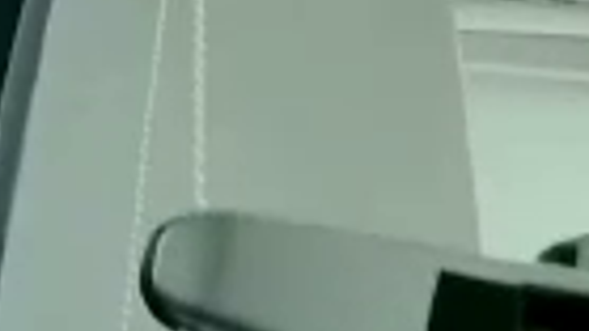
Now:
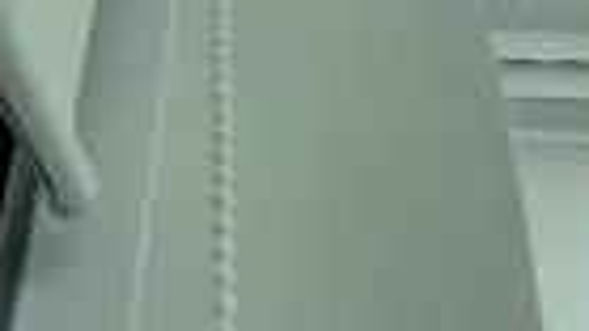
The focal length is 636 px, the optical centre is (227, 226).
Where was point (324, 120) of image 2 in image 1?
[291, 44]
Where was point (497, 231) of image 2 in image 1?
[446, 145]
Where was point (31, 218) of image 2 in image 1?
[24, 126]
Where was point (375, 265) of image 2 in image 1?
[333, 173]
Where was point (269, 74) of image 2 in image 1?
[241, 2]
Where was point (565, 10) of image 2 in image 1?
out of view
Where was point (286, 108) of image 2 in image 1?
[256, 33]
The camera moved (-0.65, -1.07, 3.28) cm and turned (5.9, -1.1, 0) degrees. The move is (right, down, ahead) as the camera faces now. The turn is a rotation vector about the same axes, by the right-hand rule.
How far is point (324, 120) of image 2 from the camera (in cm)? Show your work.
In image 1: (291, 44)
Lens distortion: small
Without the rotation = (291, 44) rotated by (-5.9, 1.1, 0) degrees = (302, 113)
Disparity in x = 302 - 324 = -22 px
Pixels from centre = 302 - 227 = 75 px
Depth = (focal length · move right - pixels from centre · move ahead) / disparity = (636 · (-0.65) - 75 · 3.28) / (-22) = (-413.4 - 246) / (-22) = -659.4 / (-22) = 30.0 cm
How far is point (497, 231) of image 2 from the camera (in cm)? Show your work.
In image 1: (446, 145)
Lens distortion: too large to triangulate
Depth ≈ 27.0 cm
